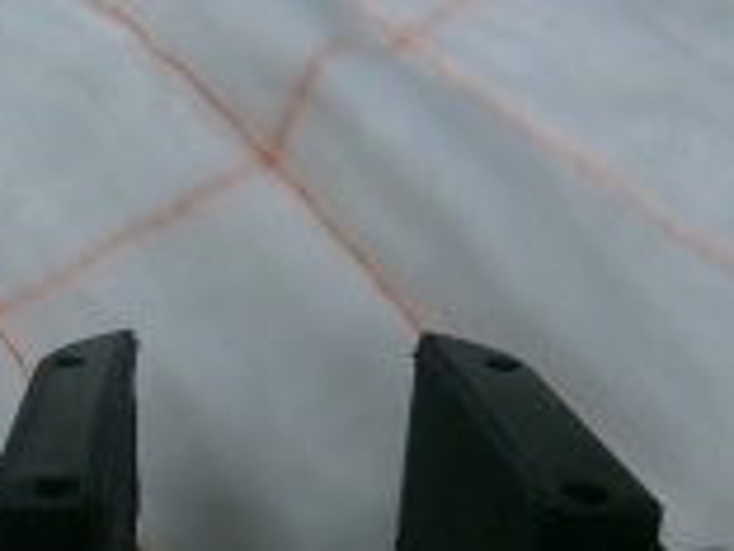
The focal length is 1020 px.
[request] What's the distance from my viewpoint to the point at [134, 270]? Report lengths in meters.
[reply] approximately 0.136 meters
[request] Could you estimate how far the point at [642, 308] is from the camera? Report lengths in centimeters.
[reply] approximately 14.5 centimeters
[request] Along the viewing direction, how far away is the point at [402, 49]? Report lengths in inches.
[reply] approximately 6.4 inches
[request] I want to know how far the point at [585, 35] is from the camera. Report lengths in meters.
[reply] approximately 0.169 meters
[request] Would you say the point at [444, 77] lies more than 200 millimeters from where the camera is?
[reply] nope
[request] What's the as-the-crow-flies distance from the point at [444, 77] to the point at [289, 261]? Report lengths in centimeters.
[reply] approximately 4.0 centimeters
